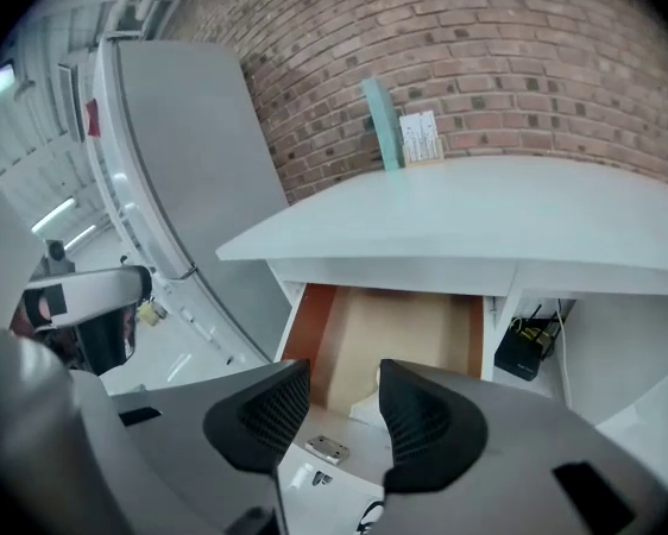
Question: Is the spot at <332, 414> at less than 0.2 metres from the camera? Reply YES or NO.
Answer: NO

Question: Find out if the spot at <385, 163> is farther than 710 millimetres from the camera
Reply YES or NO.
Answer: NO

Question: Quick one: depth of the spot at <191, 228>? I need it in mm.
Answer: 445 millimetres

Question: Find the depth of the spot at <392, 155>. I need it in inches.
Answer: 16.1 inches

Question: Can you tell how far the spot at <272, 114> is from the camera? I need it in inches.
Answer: 24.5 inches

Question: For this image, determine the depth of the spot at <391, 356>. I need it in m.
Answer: 0.279 metres

